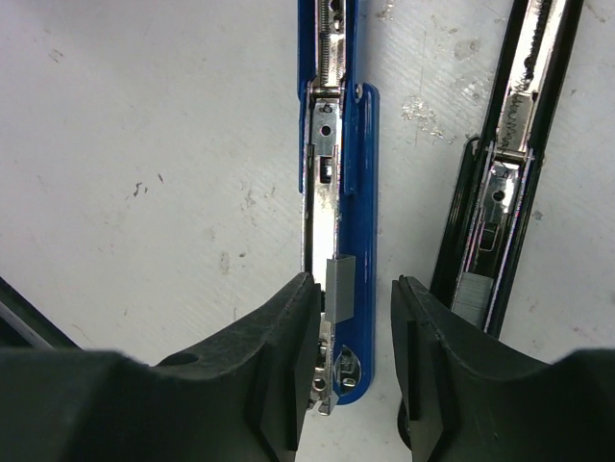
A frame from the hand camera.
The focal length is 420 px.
gripper advance to level with the blue stapler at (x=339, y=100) (cm):
6.2
hand lateral shift for the blue stapler (cm; positive means right):
-0.6
